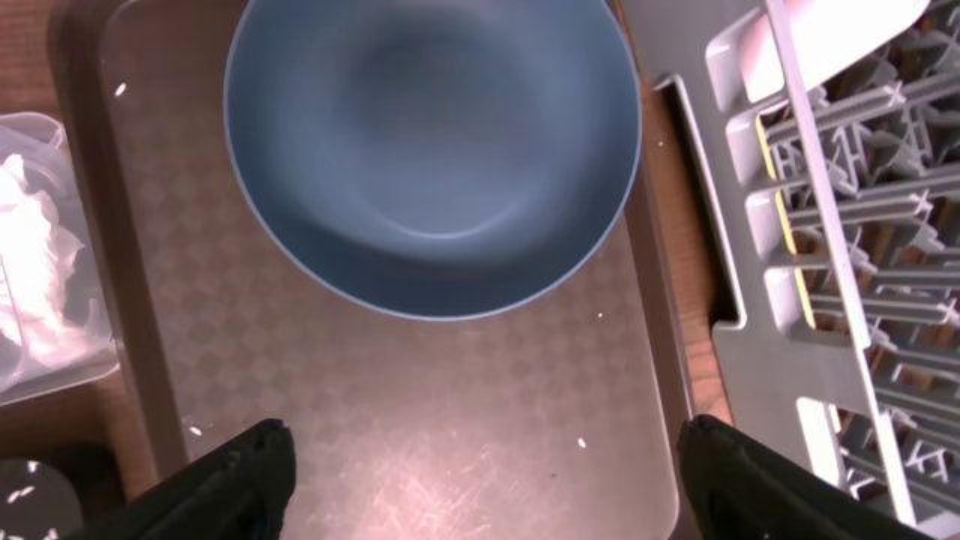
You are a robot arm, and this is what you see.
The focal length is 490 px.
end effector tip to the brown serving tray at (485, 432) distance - 202 mm.
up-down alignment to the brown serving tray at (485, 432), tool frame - 140 mm down.
